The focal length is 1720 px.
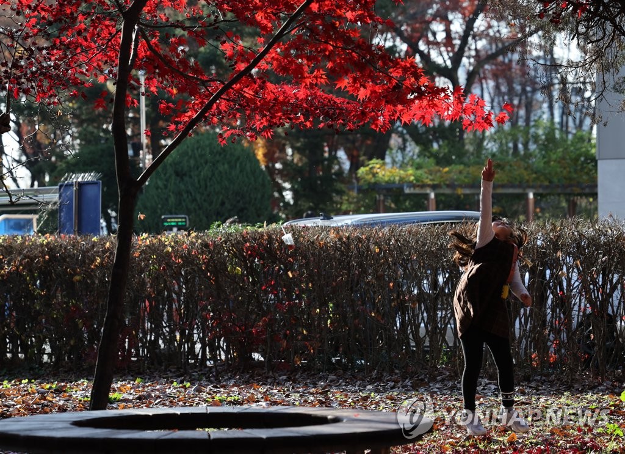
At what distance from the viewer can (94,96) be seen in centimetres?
7325

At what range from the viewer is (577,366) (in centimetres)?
1794

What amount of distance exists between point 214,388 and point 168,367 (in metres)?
2.64

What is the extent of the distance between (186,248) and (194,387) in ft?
8.02

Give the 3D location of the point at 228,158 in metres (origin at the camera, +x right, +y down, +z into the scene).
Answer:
(-3.25, -2.65, 66.56)

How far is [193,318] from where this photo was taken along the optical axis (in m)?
20.8

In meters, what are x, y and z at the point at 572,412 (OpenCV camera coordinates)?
(2.23, 1.59, 14.80)

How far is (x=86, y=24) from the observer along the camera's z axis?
17.8 m

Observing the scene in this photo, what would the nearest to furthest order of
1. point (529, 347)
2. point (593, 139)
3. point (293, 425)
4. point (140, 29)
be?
1. point (293, 425)
2. point (140, 29)
3. point (529, 347)
4. point (593, 139)

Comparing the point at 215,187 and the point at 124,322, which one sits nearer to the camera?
the point at 124,322

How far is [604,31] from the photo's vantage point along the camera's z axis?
15203 mm

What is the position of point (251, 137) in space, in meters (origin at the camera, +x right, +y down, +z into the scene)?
(-0.58, -0.85, 16.34)

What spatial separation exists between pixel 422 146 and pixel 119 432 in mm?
70047

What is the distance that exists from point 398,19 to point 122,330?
5686 cm

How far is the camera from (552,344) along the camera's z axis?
59.6ft

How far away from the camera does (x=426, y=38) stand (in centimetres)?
7825

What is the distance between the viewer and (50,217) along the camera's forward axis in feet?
215

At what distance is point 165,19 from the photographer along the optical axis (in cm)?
1691

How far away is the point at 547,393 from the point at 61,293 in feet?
24.3

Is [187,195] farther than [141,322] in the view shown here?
Yes

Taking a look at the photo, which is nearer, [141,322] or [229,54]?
[229,54]

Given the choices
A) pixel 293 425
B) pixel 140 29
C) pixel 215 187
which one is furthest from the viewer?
pixel 215 187

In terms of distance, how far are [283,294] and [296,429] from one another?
40.2ft
